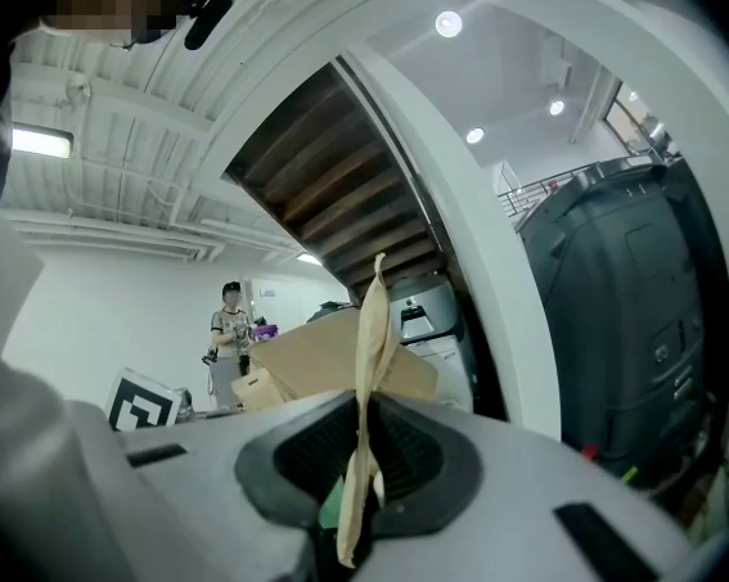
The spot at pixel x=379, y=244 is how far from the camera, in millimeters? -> 2019 mm
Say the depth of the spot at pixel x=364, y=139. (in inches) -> 51 in
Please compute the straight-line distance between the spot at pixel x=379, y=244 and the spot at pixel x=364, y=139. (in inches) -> 40 in
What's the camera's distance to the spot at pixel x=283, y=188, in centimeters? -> 158 cm
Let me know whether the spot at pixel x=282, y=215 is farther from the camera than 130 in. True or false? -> false
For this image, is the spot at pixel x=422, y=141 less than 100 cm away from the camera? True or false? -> true
